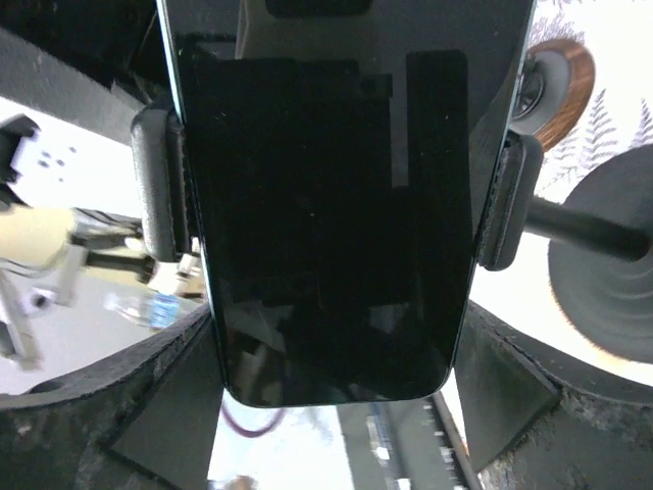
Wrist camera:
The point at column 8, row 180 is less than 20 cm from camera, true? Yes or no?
no
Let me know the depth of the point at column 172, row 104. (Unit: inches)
3.9 in
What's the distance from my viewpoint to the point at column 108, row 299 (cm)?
92.4 cm
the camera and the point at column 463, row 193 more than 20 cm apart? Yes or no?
no
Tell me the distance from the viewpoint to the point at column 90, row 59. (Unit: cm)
14.7 cm
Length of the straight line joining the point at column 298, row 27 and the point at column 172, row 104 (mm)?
33 mm
